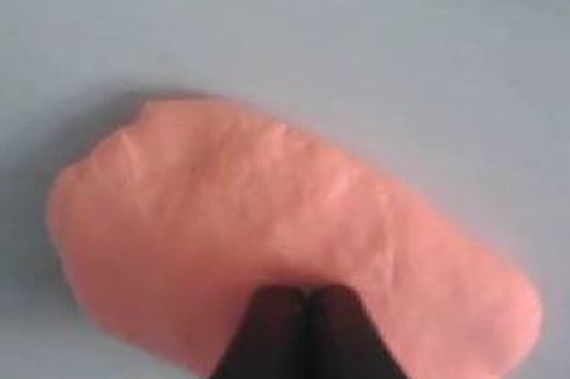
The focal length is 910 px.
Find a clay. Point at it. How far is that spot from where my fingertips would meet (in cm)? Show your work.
Where the fingertips would meet: at (310, 358), depth ~ 12.0 cm
Clay: at (210, 202), depth ~ 12.0 cm
Ahead = object depth - fingertip depth = 12.0 - 12.0 = 0.0 cm
Right of the fingertips ~ -1.3 cm
Down from the fingertips ~ -2.1 cm
Straight-line distance = sqrt(ahead**2 + right**2 + down**2) = sqrt(0.0**2 + (-1.3)**2 + (-2.1)**2) = 2.5 cm
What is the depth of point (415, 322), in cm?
12.0
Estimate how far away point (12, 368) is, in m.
0.140
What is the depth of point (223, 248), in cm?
12.0
